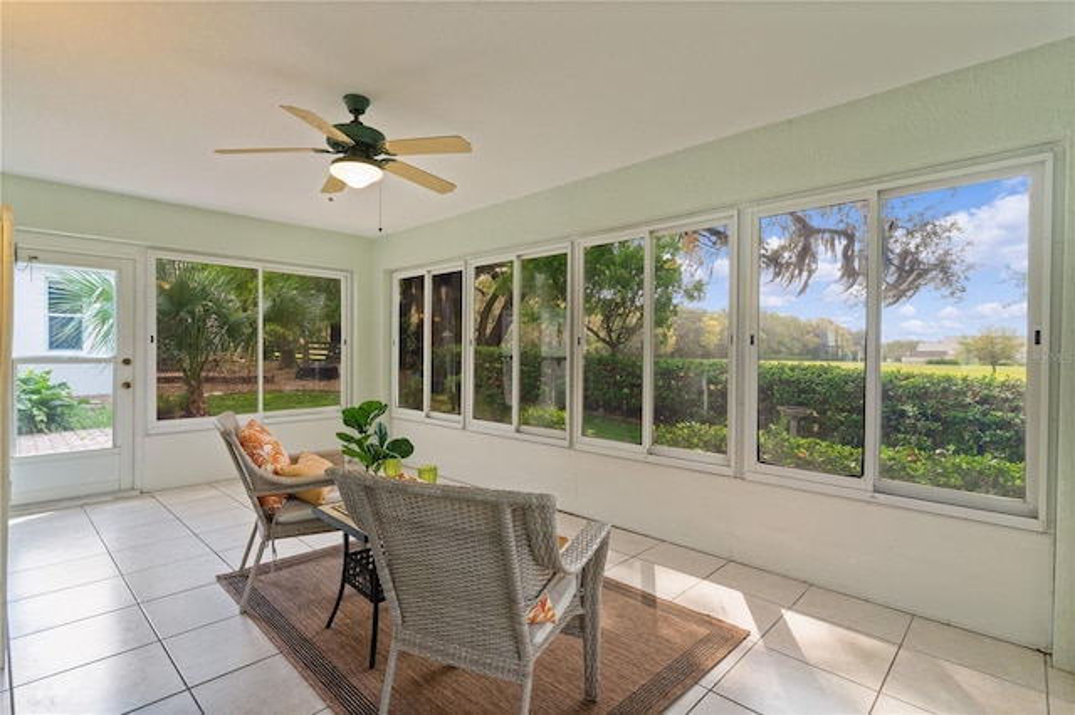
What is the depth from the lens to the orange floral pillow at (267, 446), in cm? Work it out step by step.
Edge pixels: (241, 426), (281, 469)
Actual span parallel to the image plane ≈ 31.3 cm
Apparent span = √((281 − 241)² + (469 − 426)²) = 59 px
Focal length ≈ 510 px
Depth = focal length × actual span ÷ apparent span = 510 × 31.3 ÷ 59 = 270.6 cm
